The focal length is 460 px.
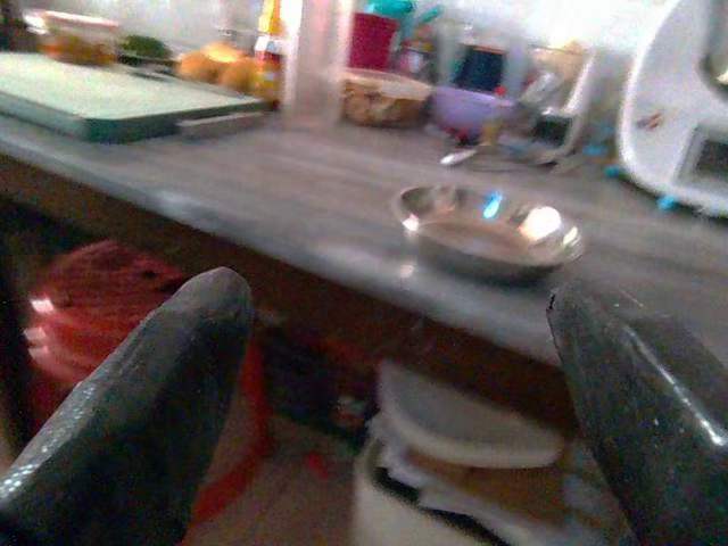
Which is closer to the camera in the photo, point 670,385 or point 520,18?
point 670,385

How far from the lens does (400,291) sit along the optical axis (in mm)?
287

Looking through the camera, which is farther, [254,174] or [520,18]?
[520,18]

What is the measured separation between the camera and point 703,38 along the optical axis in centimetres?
55.7

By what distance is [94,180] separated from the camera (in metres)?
0.36

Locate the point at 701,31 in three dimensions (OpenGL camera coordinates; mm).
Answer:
(418, 288, -558)

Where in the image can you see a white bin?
(455, 479)

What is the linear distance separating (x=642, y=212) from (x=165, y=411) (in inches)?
22.51

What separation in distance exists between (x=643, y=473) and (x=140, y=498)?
0.07m

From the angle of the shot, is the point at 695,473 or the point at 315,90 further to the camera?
the point at 315,90

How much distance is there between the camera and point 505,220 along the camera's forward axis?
375 millimetres

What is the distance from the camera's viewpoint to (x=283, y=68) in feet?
2.15

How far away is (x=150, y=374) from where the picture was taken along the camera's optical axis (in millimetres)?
63

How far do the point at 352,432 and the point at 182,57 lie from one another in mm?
770

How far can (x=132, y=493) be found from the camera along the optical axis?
59 millimetres

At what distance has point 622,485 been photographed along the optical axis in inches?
2.83

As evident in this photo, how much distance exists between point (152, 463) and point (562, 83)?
0.85 m

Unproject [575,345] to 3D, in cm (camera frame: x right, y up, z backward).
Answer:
(4.1, -1.5, -8.7)
